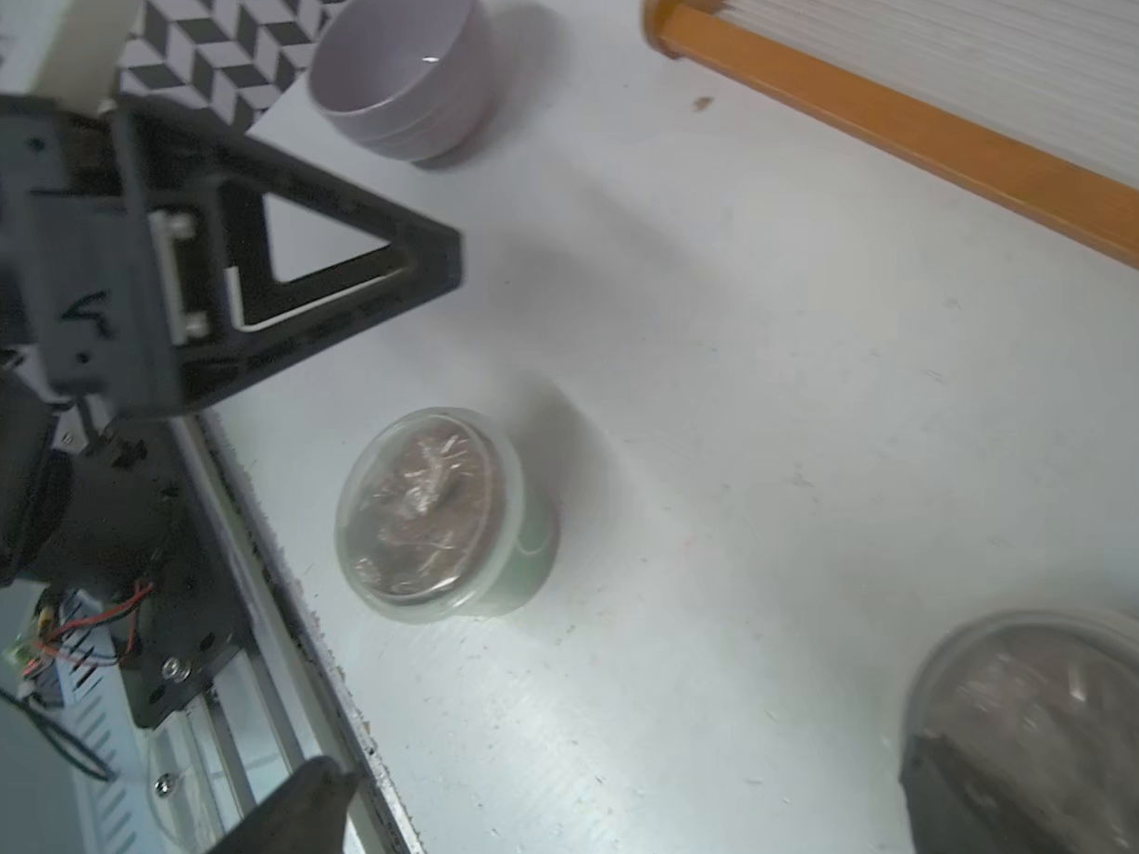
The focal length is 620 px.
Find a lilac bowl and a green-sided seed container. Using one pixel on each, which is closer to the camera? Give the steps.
Lilac bowl: at (403, 57), depth ≈ 41.4 cm
Green-sided seed container: at (432, 509), depth ≈ 23.9 cm
Depths: 23.9 < 41.4
Closer: green-sided seed container
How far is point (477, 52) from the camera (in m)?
0.357
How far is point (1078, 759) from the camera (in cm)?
14.7
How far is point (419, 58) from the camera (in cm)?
41.3
